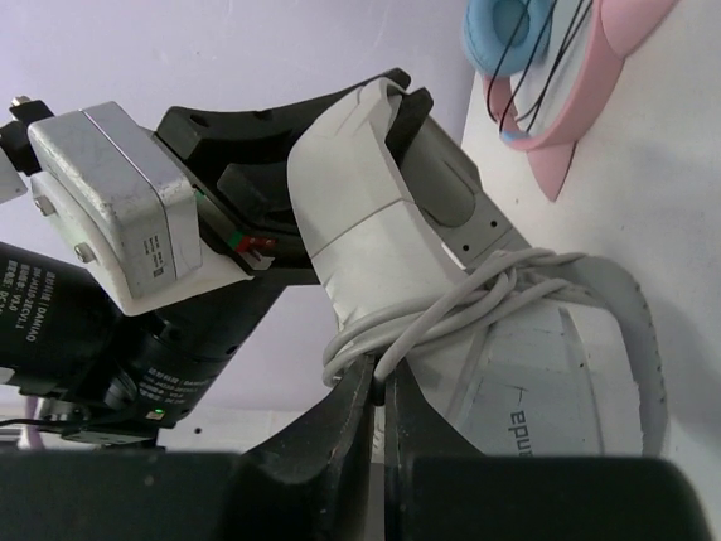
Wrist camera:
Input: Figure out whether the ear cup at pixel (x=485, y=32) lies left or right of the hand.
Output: Hmm, right.
